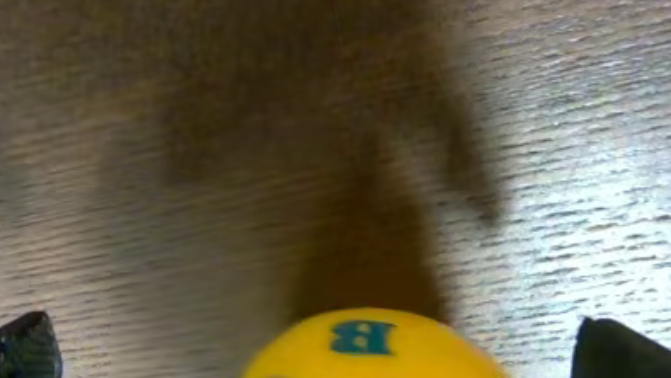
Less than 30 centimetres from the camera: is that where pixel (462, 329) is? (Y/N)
Y
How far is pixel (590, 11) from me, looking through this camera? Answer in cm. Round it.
10 centimetres
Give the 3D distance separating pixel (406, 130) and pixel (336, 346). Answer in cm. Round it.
4 centimetres
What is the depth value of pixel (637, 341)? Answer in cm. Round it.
8 centimetres
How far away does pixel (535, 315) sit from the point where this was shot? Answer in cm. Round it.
13 centimetres
